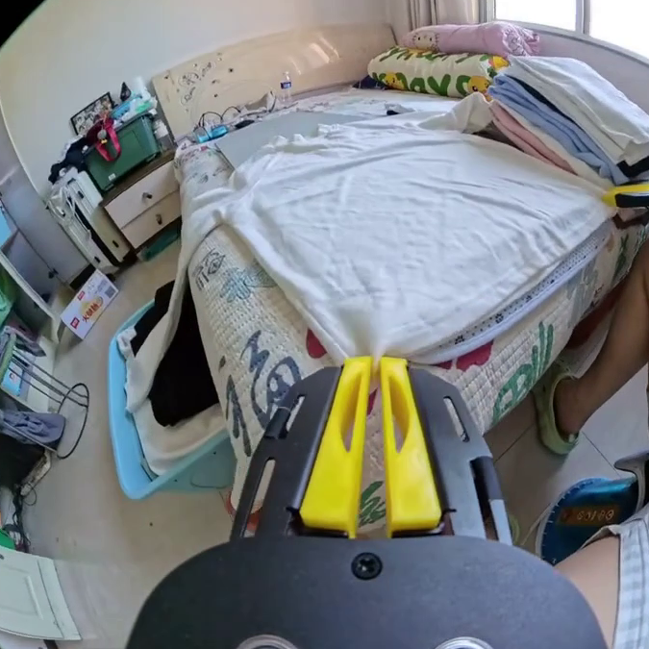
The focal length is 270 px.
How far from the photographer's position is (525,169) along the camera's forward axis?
303 millimetres

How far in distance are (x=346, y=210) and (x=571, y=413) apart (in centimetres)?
58.9

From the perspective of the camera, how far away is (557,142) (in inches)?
11.67

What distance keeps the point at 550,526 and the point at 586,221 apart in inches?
22.15

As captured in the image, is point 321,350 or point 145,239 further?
point 145,239

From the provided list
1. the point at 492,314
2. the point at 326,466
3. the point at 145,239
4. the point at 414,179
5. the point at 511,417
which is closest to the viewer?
the point at 326,466

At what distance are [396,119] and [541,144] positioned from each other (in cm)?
40.1

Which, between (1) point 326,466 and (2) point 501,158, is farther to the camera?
(2) point 501,158

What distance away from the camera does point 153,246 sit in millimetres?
1448

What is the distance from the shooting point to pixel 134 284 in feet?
4.488

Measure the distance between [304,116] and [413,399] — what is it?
121.5cm

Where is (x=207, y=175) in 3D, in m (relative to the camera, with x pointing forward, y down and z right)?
(0.715, -0.442, -0.360)

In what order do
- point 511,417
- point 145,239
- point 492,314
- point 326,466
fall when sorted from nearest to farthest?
point 326,466 → point 492,314 → point 511,417 → point 145,239

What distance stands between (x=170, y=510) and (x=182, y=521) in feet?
0.188

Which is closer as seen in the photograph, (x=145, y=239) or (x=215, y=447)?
(x=215, y=447)

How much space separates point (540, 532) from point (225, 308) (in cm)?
69.5

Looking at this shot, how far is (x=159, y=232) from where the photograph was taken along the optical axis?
4.671 feet

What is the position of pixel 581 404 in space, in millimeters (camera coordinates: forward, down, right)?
(369, 153, 520)

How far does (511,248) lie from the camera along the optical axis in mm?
215

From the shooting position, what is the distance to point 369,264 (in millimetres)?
237

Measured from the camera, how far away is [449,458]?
6.6 cm

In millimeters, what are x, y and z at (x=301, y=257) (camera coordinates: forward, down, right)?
(271, -68, -24)

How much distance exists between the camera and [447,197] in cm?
28.4
